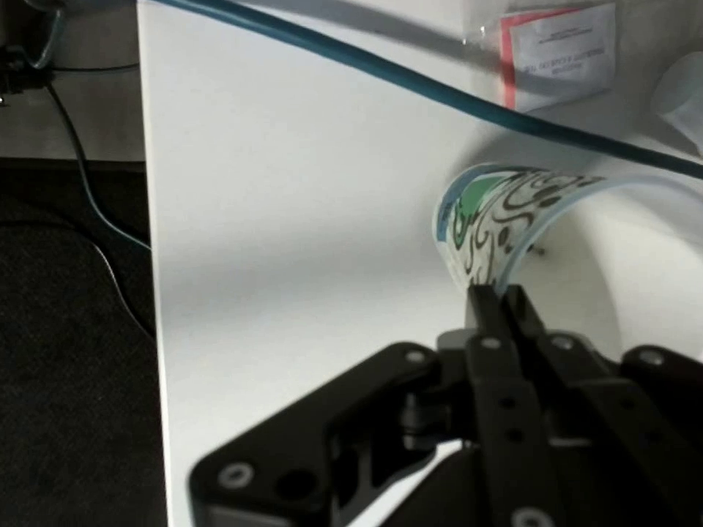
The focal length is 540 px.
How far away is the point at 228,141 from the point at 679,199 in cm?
18.2

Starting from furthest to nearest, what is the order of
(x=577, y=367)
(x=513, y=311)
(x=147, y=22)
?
(x=147, y=22), (x=513, y=311), (x=577, y=367)

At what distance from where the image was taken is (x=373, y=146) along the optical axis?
26.3 cm

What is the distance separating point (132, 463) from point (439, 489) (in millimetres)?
1384

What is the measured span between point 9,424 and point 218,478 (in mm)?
1346

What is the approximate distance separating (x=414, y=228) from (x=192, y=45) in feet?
0.434

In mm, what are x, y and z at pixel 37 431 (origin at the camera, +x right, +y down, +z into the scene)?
(-670, 362, 1216)

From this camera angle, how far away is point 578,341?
12.5 cm

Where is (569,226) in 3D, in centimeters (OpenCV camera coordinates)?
(10.1, -1.7, 24.3)

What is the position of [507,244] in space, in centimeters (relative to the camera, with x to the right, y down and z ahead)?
(5.1, -0.6, 17.1)

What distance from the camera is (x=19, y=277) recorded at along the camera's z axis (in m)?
1.109

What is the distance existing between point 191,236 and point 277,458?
17.9cm

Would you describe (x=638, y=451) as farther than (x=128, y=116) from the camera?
No

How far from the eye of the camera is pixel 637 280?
0.674 ft

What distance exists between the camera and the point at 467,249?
0.204 m

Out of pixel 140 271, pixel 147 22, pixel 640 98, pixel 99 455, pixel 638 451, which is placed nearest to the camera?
pixel 638 451

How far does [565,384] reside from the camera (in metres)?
0.106

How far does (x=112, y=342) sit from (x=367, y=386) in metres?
1.207

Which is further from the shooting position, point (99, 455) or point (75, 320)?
point (99, 455)

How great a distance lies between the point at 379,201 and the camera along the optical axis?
10.69 inches

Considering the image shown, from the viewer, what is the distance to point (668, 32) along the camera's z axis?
0.937 feet

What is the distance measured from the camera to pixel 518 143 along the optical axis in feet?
0.927

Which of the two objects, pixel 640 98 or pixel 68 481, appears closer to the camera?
pixel 640 98
